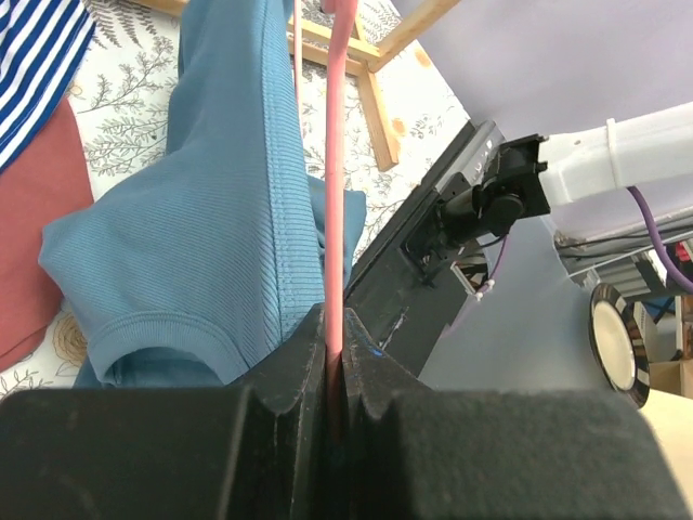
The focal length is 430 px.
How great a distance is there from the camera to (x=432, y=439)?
1.22 inches

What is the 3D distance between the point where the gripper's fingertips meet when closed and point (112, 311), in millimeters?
114

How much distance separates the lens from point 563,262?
76.4cm

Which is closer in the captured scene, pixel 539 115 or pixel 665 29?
pixel 665 29

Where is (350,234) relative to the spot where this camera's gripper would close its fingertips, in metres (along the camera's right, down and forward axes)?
(0.013, -0.045, 0.237)

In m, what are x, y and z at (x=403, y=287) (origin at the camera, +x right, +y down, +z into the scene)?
(0.074, 0.027, 0.482)

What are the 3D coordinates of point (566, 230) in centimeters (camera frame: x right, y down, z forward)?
(42.0, -6.2, 77.4)

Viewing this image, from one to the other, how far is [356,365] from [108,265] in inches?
6.46

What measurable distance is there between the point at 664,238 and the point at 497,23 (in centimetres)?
42.3

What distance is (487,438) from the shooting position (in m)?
0.031

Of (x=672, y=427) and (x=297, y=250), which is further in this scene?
(x=672, y=427)

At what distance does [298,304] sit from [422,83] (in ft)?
1.957

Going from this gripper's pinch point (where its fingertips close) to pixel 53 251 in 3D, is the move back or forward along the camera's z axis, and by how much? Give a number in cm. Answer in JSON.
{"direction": "forward", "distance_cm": 7.1}

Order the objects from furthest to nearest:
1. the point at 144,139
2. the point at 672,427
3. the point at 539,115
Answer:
the point at 672,427 > the point at 539,115 > the point at 144,139

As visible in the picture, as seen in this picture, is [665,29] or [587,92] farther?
[587,92]

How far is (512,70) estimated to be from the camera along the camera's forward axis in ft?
2.211

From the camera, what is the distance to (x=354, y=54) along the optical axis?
0.499 meters

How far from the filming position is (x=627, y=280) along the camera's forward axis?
99.4 cm

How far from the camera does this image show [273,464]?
4.7 cm

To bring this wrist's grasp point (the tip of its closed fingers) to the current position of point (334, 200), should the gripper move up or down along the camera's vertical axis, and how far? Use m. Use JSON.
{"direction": "up", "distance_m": 0.034}

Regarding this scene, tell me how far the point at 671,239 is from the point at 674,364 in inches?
78.98

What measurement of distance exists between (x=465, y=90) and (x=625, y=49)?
225mm

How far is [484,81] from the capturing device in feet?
2.313

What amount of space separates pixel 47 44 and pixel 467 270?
0.492 m

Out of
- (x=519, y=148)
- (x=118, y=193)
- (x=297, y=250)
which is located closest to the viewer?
(x=297, y=250)

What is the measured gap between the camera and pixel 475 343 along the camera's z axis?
53.5cm

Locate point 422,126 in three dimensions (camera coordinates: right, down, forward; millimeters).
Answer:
(122, -197, 607)
